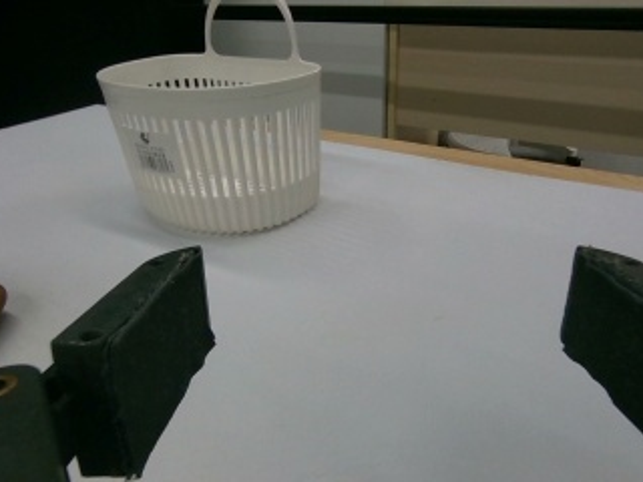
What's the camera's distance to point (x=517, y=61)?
Around 1240 millimetres
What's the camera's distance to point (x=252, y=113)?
Around 263 millimetres
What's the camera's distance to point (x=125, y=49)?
Around 1503 millimetres
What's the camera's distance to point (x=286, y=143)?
Around 286 millimetres
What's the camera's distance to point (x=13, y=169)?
Around 440 millimetres
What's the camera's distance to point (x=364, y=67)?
Around 1463 millimetres
